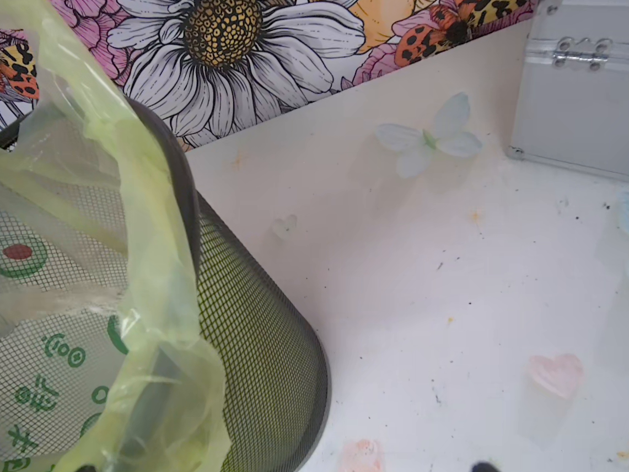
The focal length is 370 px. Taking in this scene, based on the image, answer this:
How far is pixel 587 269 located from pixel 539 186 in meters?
0.085

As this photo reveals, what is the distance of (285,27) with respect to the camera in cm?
45.4

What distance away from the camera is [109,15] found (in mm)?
413

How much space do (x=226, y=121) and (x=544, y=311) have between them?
0.453 metres

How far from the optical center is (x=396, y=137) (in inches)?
18.10

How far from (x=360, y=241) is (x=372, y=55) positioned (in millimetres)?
236

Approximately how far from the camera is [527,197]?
38.2 centimetres

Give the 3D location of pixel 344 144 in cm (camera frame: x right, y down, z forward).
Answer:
(3.6, -10.4, 48.0)

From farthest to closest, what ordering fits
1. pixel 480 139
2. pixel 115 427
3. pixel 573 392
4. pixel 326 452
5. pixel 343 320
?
pixel 480 139, pixel 343 320, pixel 326 452, pixel 573 392, pixel 115 427

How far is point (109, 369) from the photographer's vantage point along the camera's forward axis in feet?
1.011

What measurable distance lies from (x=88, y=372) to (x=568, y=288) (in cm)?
42.0

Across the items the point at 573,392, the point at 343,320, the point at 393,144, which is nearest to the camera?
the point at 573,392

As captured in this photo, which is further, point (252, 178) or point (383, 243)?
point (252, 178)

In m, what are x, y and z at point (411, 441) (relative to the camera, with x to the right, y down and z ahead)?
(0.084, 0.168, 0.318)

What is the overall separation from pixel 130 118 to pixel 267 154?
0.356 metres

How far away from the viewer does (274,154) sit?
0.511 meters

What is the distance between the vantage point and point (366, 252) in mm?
409

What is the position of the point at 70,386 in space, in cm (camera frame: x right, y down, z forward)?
(-20.2, 11.6, 28.2)

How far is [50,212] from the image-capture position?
0.242 meters

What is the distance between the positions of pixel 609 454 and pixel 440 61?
0.409 metres

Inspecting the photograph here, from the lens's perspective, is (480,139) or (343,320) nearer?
(343,320)

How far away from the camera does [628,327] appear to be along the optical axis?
0.313 m

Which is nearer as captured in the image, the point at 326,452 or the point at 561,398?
the point at 561,398
